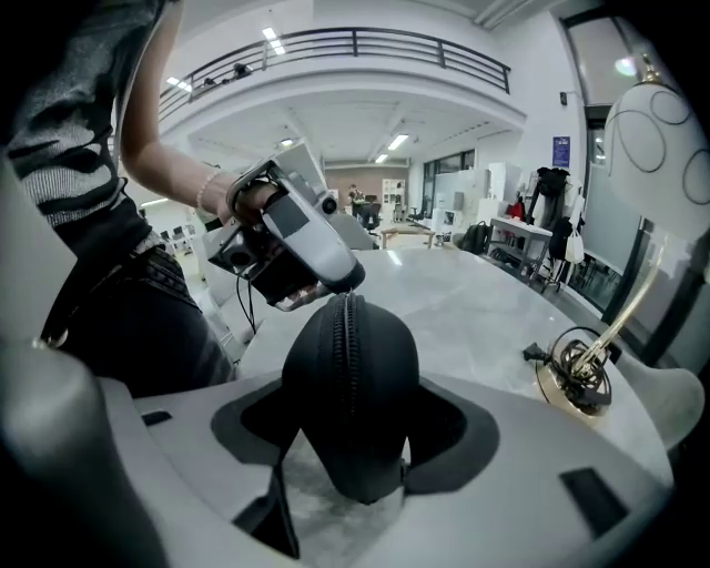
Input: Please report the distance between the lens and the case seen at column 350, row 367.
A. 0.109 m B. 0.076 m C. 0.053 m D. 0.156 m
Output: B. 0.076 m
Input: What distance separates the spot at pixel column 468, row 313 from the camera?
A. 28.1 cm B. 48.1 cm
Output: A. 28.1 cm
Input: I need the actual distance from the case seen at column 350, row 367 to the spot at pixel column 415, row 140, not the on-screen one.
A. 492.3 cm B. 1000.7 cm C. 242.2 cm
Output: A. 492.3 cm
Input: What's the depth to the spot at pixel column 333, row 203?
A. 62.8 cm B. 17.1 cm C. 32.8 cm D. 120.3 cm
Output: B. 17.1 cm
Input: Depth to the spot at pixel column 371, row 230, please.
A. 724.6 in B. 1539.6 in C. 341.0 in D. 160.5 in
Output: D. 160.5 in
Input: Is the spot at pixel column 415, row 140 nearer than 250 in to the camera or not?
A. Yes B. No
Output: A. Yes
